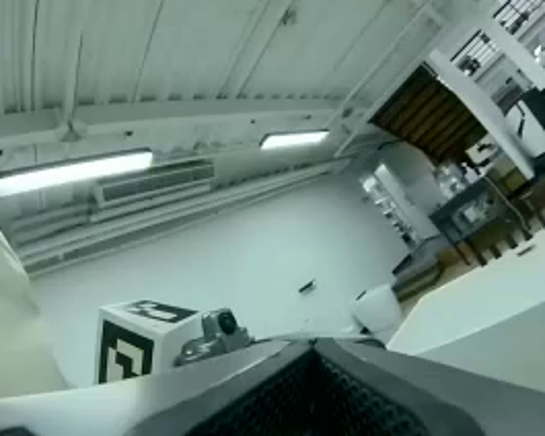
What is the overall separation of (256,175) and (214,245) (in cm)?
133.8

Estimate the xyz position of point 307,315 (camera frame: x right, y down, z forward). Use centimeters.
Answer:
(44.6, 130.1, 403.7)

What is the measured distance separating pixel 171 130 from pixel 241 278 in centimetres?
196.6

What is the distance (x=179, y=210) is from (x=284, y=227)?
167.2 centimetres

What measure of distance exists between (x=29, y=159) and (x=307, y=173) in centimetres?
382.5

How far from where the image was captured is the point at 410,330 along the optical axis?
5.034 feet

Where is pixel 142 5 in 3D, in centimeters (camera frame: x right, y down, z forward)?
(-84.6, -130.2, 163.9)

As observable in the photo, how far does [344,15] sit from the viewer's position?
2636 millimetres

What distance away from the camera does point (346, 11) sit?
259.5 cm

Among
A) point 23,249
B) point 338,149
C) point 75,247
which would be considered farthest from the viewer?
point 338,149

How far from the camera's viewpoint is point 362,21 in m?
2.847

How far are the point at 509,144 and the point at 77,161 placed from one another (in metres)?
4.869

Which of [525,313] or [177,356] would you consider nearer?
[177,356]

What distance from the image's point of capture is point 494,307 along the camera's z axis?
103.6cm

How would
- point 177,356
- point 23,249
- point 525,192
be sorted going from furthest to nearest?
point 525,192
point 23,249
point 177,356

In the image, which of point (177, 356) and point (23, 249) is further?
point (23, 249)

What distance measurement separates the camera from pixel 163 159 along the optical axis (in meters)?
3.129

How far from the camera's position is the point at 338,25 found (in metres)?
2.745

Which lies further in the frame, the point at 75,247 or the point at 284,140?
the point at 284,140

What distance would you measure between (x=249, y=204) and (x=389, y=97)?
288.5 cm

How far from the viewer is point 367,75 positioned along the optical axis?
3.657m

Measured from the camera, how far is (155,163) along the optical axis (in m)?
3.056

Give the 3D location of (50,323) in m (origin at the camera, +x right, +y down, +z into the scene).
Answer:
(-2.083, 1.009, 2.593)
